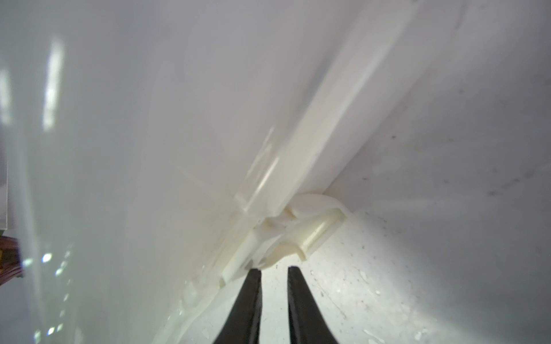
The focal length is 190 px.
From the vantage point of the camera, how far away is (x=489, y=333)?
0.268 feet

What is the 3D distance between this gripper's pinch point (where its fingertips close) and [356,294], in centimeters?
6.0

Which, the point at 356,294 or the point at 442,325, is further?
the point at 356,294

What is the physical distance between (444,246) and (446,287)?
0.02 metres

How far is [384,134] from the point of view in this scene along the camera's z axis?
0.11 m

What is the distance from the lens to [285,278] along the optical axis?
0.16 meters

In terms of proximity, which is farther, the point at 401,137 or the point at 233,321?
the point at 401,137

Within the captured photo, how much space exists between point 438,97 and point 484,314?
0.09 m

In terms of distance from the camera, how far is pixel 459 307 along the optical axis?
8.8cm

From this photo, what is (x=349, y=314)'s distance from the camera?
0.12m

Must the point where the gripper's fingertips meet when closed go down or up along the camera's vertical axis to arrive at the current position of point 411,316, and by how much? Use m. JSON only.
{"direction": "down", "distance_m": 0.020}

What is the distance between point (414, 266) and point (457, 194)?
3.9cm

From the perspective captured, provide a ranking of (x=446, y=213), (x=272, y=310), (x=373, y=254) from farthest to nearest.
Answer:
(x=272, y=310) → (x=373, y=254) → (x=446, y=213)

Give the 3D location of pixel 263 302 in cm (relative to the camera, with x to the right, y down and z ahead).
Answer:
(-0.8, 11.1, 17.3)

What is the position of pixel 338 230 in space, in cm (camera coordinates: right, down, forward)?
(4.3, 3.7, 12.6)

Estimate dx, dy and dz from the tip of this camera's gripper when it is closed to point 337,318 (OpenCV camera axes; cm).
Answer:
(4.2, 4.1, 3.2)

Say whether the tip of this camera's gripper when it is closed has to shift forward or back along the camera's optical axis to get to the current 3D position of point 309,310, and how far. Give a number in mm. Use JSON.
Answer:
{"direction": "back", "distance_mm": 29}

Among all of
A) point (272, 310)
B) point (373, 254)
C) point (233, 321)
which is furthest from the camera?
point (272, 310)

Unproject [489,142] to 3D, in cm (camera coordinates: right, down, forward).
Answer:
(9.2, -1.1, 8.1)

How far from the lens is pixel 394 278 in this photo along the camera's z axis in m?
0.10

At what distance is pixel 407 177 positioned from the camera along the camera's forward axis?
0.10 meters

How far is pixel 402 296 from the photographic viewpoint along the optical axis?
0.337 ft

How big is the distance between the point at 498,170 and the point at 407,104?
0.146 ft

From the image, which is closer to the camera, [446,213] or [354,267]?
[446,213]

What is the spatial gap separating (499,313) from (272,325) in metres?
0.14

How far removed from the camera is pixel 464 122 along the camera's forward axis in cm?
8.6

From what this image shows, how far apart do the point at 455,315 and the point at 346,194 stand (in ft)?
0.23
